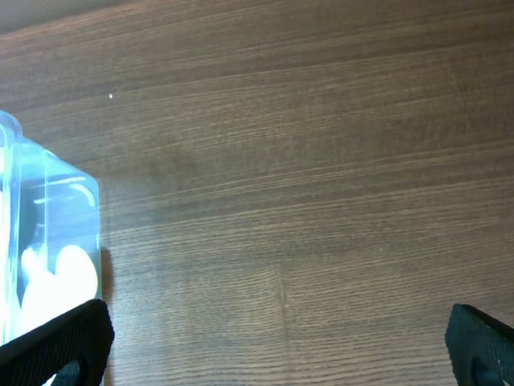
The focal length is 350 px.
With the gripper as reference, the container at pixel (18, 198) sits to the left.
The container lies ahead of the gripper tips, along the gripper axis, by 16.2 centimetres.
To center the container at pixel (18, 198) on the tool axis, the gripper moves 19.8 centimetres to the left and 4.2 centimetres down.
